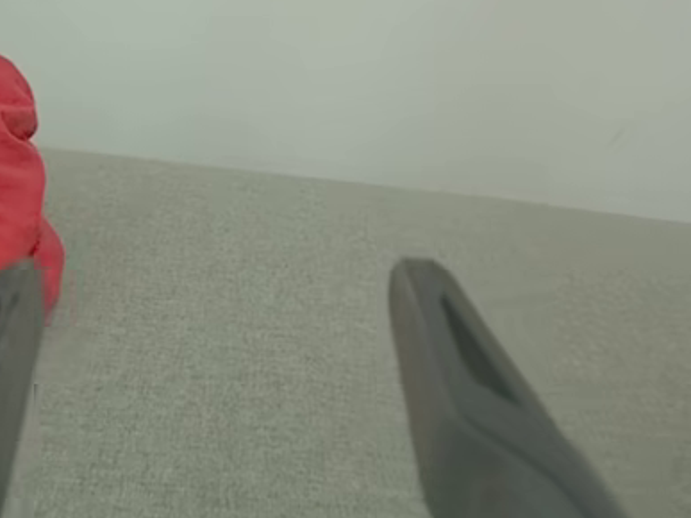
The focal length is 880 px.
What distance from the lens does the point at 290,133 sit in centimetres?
65.1

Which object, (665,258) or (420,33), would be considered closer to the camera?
(665,258)

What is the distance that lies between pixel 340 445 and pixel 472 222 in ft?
0.674

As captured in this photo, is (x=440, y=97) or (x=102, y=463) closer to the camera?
(x=102, y=463)

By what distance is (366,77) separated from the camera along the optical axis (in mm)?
638

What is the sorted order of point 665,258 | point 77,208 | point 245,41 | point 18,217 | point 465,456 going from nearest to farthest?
point 465,456 < point 18,217 < point 77,208 < point 665,258 < point 245,41

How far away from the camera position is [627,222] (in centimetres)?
49.7

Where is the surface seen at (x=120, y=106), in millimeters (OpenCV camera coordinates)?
(-166, -114, 630)

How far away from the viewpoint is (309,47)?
0.625 m

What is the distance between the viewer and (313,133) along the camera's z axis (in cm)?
65.2

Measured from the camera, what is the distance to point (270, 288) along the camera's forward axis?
0.356 metres

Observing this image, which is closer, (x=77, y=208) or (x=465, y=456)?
(x=465, y=456)

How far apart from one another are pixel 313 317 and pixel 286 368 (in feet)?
0.123

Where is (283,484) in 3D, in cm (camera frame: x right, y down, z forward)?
(-1.9, 6.8, 26.1)

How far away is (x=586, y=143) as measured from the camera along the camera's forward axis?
0.676 metres

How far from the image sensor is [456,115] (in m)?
0.657

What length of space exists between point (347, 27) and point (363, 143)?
87 mm

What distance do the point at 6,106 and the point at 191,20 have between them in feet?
1.057

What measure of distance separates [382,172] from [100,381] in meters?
0.415

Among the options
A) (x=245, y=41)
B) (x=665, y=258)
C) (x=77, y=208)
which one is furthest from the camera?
(x=245, y=41)

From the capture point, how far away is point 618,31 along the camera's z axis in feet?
2.103

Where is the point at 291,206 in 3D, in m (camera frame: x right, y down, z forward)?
(-0.027, -0.026, 0.438)

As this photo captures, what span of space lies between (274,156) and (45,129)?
0.572 ft
